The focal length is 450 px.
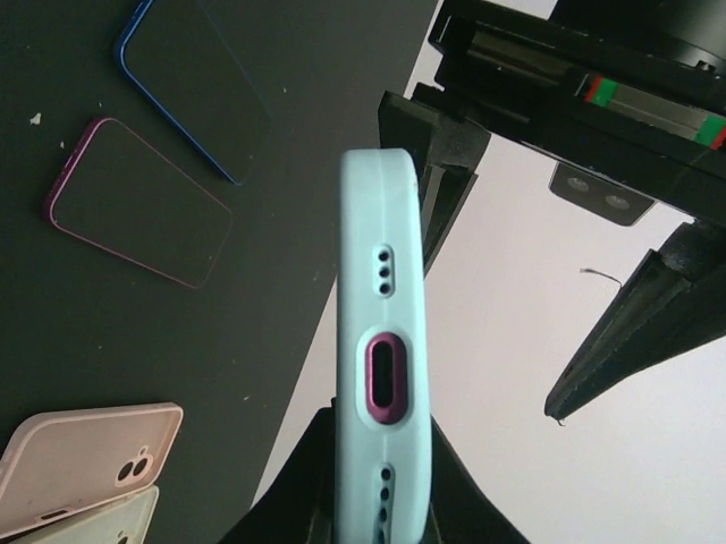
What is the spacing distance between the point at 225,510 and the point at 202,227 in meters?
0.42

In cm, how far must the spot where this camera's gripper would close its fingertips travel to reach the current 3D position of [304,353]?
56.9

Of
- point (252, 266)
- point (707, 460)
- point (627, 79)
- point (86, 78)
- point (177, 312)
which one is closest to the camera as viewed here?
point (627, 79)

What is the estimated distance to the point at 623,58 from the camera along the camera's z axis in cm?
10.2

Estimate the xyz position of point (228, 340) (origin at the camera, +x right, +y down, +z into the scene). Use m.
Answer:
(-0.133, 0.069, 0.453)

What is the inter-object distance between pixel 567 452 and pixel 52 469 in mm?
546

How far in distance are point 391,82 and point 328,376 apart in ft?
1.43

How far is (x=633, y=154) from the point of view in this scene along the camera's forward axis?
0.341 feet

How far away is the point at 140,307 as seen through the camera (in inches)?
12.85

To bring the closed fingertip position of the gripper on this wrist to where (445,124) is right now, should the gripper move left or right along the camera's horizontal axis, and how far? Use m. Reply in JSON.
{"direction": "right", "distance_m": 0.023}

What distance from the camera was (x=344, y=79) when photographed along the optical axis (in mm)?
497

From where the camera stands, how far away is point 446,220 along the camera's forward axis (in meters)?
0.17

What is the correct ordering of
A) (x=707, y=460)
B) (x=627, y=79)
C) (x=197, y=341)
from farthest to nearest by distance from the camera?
(x=707, y=460)
(x=197, y=341)
(x=627, y=79)

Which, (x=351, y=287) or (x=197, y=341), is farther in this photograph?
(x=197, y=341)

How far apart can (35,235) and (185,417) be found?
0.804 ft

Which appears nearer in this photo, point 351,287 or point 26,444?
point 351,287

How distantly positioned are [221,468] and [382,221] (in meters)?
0.55

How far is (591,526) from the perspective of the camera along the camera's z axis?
0.54 m

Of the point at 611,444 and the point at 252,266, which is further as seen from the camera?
the point at 611,444

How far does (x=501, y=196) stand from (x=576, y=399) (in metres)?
0.53

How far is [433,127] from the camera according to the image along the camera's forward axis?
12.7 centimetres

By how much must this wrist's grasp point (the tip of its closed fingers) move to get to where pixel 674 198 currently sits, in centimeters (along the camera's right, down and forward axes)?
(7.1, -5.1, 0.7)

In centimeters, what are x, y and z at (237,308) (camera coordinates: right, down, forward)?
(-12.2, 3.6, 44.7)

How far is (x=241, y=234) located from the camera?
0.41 m

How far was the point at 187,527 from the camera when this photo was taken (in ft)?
1.63

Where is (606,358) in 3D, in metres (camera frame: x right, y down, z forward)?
(0.074, 0.025, 0.131)

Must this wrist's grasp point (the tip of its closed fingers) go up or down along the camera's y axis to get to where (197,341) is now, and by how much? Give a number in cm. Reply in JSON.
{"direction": "down", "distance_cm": 2.9}
